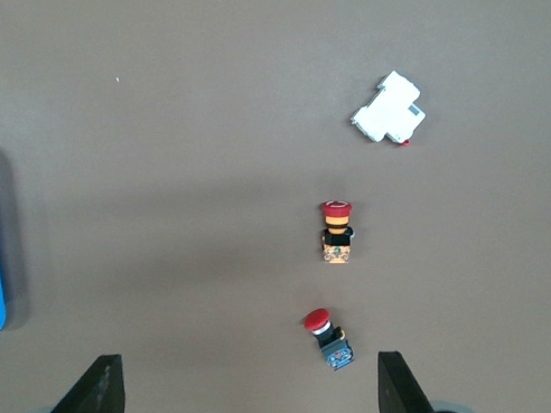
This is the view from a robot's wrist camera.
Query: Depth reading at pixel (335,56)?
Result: 54.4 centimeters.
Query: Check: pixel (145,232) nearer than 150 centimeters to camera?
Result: Yes.
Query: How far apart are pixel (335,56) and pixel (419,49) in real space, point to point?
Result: 10.5 centimeters.
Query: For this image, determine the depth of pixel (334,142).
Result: 56.3 centimeters.
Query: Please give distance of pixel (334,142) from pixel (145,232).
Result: 28.2 centimeters.
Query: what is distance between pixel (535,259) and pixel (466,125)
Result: 20.7 centimeters.
